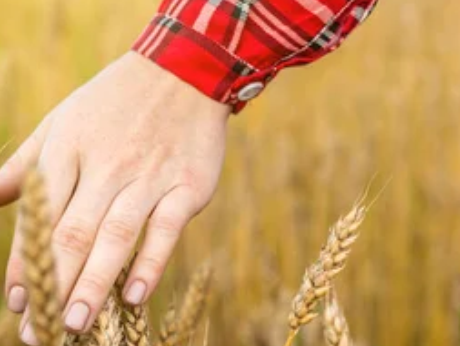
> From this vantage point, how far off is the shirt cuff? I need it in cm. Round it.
102
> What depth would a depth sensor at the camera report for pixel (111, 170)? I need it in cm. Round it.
98
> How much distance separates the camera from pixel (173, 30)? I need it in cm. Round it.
103
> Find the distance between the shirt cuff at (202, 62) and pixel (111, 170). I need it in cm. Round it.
10
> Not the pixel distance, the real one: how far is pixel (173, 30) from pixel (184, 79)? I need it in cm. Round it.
3
